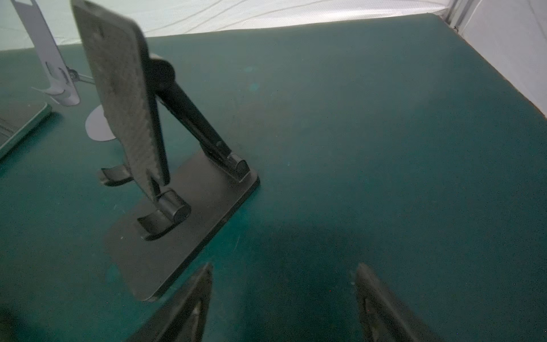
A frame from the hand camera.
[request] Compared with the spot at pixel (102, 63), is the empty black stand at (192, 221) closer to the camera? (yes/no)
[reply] no
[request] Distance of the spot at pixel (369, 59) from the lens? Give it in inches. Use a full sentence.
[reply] The camera sees the spot at pixel (369, 59) at a depth of 10.6 inches.
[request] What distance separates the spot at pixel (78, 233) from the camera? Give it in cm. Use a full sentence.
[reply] Looking through the camera, the spot at pixel (78, 233) is about 16.0 centimeters away.
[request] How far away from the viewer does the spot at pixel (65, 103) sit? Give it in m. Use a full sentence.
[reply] From the viewpoint of this photo, the spot at pixel (65, 103) is 0.184 meters away.
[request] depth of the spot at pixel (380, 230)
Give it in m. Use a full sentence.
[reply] The spot at pixel (380, 230) is at a depth of 0.142 meters.
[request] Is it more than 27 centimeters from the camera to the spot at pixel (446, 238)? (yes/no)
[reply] no
